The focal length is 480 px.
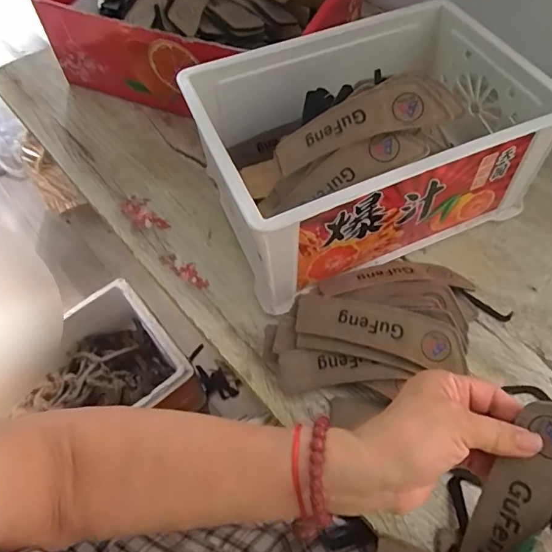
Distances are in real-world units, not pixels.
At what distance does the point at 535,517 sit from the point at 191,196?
46.2 centimetres

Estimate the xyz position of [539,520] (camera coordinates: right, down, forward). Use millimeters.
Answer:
(163, 148, 313)

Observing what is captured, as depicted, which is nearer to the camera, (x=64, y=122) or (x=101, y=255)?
(x=64, y=122)

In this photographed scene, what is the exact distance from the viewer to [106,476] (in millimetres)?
322

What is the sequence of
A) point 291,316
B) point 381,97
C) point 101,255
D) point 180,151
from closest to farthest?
point 381,97
point 291,316
point 180,151
point 101,255

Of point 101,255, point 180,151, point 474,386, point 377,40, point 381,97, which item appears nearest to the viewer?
point 474,386

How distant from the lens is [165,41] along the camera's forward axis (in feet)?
1.848

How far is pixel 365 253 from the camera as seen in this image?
50.9cm

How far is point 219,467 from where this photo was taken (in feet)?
1.034

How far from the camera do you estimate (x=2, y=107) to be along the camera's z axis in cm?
174.1

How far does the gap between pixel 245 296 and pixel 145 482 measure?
0.228 meters

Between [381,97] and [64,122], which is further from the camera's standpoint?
[64,122]

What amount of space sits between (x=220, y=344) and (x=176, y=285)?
0.281 feet

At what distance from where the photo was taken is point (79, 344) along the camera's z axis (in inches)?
40.21

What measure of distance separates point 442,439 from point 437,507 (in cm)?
15.0

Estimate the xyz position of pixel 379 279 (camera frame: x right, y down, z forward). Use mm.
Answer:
(104, 1, 488)

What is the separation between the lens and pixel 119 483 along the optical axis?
323 millimetres

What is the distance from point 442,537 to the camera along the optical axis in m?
0.400

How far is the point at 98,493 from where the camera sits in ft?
1.062

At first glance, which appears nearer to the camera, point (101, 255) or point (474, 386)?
point (474, 386)

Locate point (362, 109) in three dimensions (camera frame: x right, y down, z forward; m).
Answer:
(0.075, -0.145, 0.401)

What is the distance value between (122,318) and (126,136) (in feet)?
1.626

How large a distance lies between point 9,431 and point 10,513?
0.043 meters
